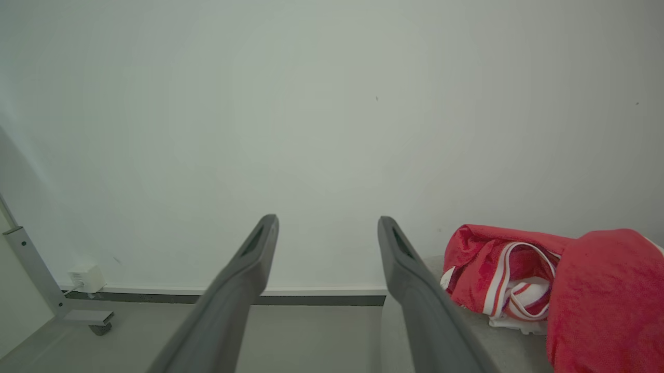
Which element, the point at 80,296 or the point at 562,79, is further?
the point at 80,296

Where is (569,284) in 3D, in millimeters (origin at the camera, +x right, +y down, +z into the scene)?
(219, 89, 221)

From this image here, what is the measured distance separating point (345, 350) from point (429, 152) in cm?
51.0

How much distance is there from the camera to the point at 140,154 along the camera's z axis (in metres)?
0.643

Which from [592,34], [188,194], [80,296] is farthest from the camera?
[80,296]

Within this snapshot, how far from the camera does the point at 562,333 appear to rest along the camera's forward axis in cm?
21.5

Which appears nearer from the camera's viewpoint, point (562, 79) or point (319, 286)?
point (562, 79)

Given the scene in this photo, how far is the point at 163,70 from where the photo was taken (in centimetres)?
56.4

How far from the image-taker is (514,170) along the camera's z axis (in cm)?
57.1

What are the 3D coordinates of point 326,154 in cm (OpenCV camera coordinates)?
(-0.8, -7.7, 59.9)

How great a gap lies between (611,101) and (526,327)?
55.4cm

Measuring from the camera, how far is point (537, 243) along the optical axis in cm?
24.5

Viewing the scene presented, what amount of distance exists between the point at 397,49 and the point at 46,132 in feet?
3.023

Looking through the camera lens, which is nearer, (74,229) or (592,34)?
(592,34)

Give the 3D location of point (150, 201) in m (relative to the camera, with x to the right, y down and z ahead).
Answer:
(-0.494, 0.040, 0.690)

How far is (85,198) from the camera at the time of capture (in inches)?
27.88

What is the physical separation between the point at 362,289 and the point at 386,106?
0.507m

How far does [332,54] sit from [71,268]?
3.488 feet

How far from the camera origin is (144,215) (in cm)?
70.9

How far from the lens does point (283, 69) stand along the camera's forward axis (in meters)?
0.541

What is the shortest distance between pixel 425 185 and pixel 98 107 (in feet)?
2.712

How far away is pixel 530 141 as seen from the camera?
544 mm

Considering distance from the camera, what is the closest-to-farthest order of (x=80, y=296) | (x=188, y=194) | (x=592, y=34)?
(x=592, y=34)
(x=188, y=194)
(x=80, y=296)
